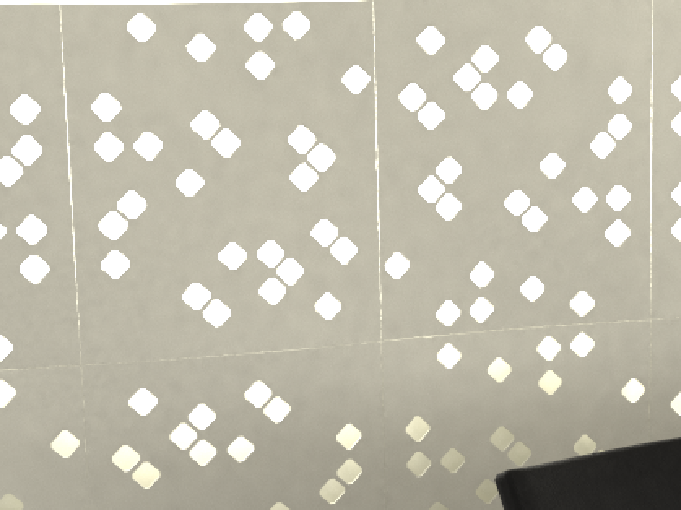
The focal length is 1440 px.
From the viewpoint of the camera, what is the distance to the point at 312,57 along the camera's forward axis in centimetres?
276

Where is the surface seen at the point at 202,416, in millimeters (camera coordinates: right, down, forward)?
(-269, 315, 2785)

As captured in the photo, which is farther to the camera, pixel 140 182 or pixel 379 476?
pixel 379 476

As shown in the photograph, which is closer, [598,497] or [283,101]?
[598,497]

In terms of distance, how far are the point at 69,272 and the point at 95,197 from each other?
145 millimetres

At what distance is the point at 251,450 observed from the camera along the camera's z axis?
2.82 metres

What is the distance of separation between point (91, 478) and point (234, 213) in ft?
1.86

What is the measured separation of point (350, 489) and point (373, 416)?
0.15 meters

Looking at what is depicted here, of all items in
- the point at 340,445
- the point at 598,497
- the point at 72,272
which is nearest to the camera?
the point at 598,497

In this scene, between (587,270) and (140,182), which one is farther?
(587,270)

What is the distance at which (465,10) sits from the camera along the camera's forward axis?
2.83 meters

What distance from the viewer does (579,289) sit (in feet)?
9.82

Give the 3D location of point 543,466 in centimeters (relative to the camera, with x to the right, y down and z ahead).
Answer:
(24, 26, 174)

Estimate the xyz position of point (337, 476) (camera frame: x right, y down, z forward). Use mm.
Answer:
(-6, 437, 2821)

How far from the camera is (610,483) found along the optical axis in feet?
5.90

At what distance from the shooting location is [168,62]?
8.78 ft

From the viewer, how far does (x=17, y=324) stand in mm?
2603

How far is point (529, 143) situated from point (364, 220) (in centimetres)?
37

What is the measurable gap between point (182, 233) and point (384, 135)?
17.3 inches

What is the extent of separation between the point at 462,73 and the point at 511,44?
114 mm

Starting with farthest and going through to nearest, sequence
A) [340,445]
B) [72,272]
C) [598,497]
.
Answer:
1. [340,445]
2. [72,272]
3. [598,497]

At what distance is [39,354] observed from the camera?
262 cm

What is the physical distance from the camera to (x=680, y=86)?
3094 mm
